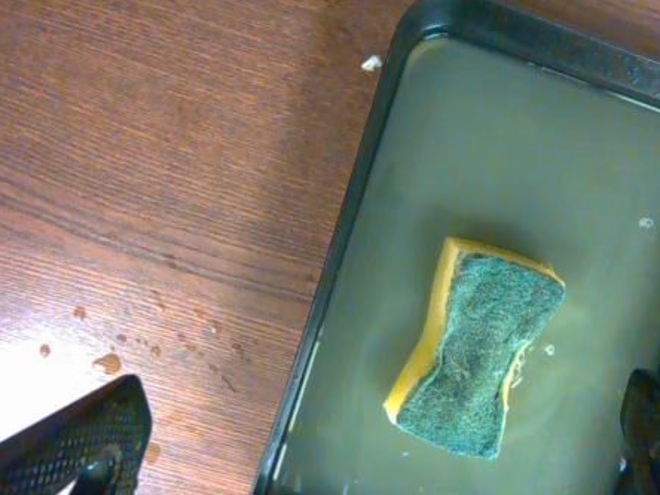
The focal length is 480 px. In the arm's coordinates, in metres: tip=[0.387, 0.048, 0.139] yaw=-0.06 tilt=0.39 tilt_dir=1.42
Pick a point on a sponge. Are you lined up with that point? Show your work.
Sponge: pixel (498, 293)
Spot straight below the gripper: (376, 275)
Error right in the picture ≈ 0.054 m
Error up in the picture ≈ -0.004 m
Picture right, in the arm's axes = (cos(yaw), sin(yaw)) = (cos(-0.06), sin(-0.06)) = (0.998, -0.060)
Picture up, in the arm's axes = (-sin(yaw), cos(yaw)) = (0.060, 0.998)
Move = error right · picture right + error up · picture up = 0.054 · (0.998, -0.060) + (-0.004) · (0.060, 0.998) = (0.054, -0.007) m
New position = tip + move = (0.387, 0.048) + (0.054, -0.007) = (0.441, 0.041) m
Distance to move = √(0.054² + (-0.007)²) = 0.054 m
Lined up (within 0.02 m)? 0.054 ≥ 0.02, so no
